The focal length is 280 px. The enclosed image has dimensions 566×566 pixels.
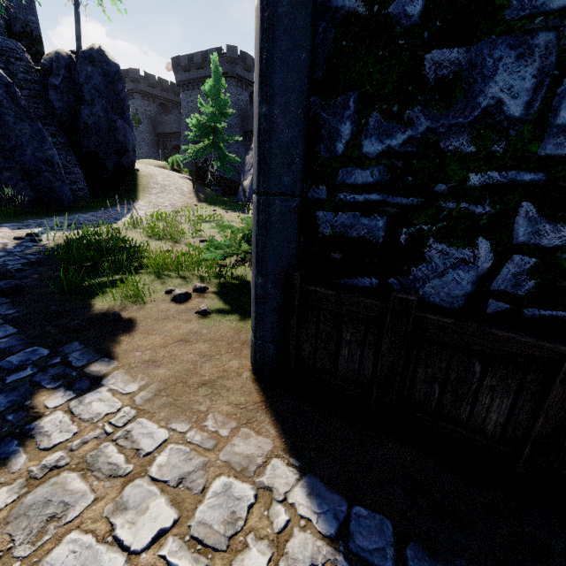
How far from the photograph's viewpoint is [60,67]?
1528cm

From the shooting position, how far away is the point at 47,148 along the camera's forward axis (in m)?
13.2

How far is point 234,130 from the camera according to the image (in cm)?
3859

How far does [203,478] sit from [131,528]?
17.5 inches

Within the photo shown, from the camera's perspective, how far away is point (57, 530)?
5.17 feet

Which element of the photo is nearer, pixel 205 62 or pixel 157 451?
pixel 157 451

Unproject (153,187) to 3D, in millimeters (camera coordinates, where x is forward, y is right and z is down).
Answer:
(20109, -9206, -6818)

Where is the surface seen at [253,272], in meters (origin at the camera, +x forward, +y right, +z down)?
(2.66, -0.28, -0.10)

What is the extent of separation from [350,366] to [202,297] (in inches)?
119

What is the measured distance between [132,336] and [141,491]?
2.07 meters

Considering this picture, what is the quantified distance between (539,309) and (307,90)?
7.01ft

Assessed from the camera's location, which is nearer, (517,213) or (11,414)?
(517,213)

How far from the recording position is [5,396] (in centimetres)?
248

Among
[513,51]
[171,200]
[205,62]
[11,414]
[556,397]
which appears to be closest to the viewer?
[513,51]

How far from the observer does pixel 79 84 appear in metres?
16.0

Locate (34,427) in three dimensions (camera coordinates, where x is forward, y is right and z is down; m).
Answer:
(2.19, -1.93, 1.12)

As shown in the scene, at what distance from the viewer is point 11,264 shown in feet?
19.2

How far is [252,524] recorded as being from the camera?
1.65 m

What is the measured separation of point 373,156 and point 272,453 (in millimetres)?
2276

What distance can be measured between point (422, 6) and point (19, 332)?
4946 millimetres

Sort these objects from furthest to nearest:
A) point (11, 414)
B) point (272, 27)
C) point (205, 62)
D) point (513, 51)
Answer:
point (205, 62) → point (11, 414) → point (272, 27) → point (513, 51)

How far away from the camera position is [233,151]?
3906 cm
